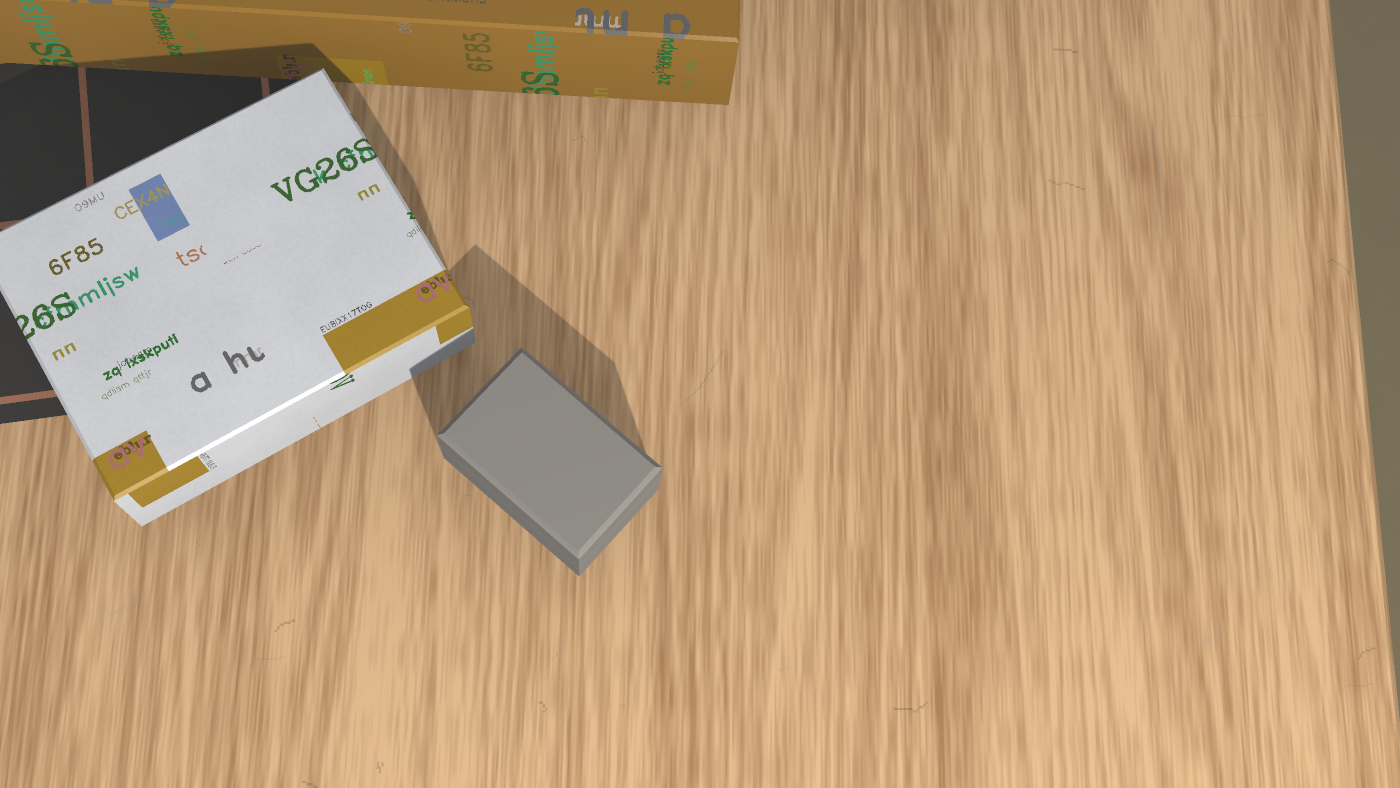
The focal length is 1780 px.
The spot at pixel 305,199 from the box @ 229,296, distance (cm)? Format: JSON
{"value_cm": 2.9}
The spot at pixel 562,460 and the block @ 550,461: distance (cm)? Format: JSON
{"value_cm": 0.3}
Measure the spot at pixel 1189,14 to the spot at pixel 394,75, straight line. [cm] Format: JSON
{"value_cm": 20.7}
